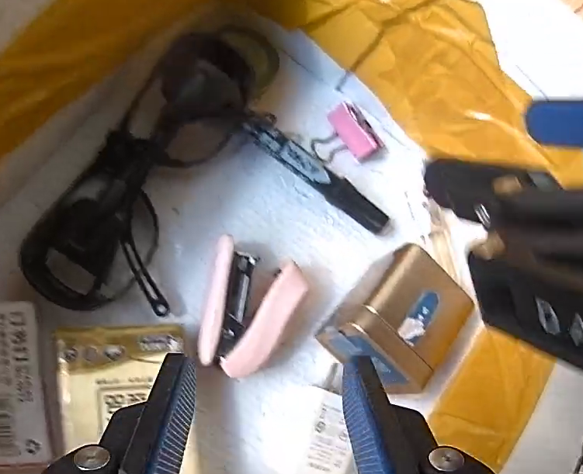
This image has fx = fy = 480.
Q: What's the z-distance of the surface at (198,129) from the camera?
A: 25 cm
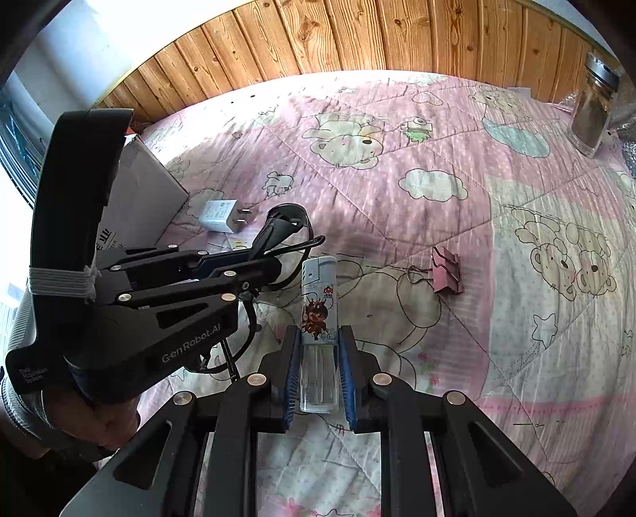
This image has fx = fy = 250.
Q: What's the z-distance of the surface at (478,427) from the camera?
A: 5 cm
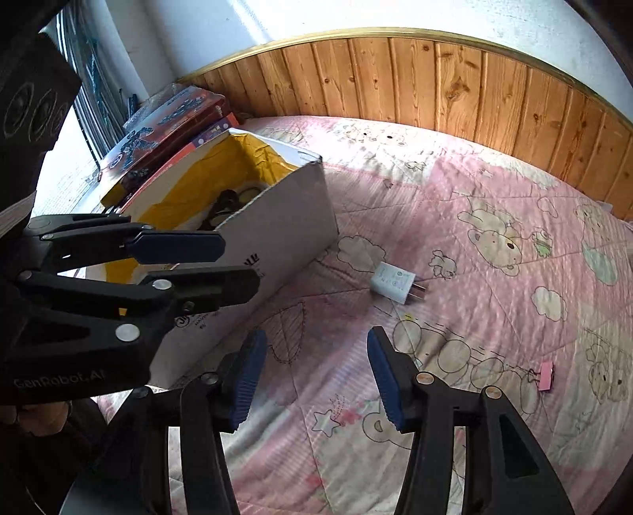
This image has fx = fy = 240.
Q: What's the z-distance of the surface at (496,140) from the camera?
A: 35 cm
